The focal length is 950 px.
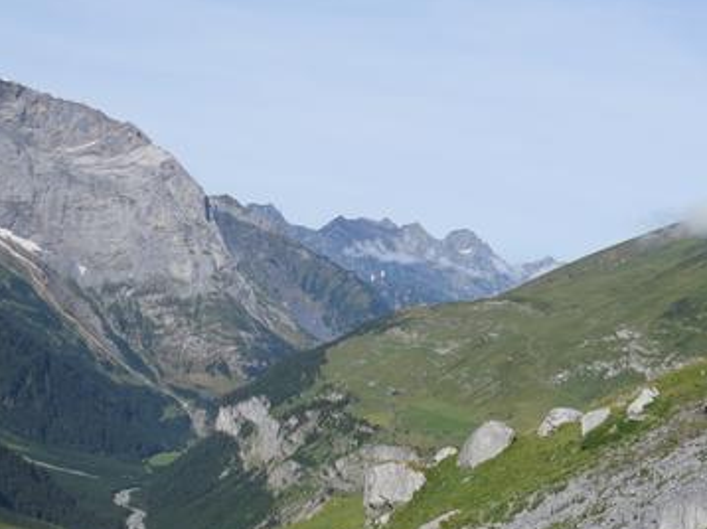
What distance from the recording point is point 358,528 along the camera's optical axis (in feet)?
222

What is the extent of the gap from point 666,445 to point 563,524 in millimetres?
8252

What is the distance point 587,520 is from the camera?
45112 millimetres

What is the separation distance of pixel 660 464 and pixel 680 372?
56.0ft

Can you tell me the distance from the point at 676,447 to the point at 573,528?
27.2 ft

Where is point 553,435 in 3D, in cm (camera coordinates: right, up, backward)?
(1334, -1139, -6222)

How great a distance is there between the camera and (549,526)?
47082 mm

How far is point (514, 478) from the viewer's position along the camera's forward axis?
190ft

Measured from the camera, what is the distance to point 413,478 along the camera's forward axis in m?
65.9

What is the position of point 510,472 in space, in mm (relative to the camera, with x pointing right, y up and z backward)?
(9919, -13183, -59075)

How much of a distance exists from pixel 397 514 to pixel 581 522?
19.1 m

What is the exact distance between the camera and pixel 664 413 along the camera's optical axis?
56.3 metres

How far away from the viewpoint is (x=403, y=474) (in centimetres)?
6661

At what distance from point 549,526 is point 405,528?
13.8 metres

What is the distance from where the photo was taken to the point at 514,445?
63.9 metres

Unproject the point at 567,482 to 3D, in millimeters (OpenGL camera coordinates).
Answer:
(11887, -12126, -51737)

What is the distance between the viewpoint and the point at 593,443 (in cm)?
5674
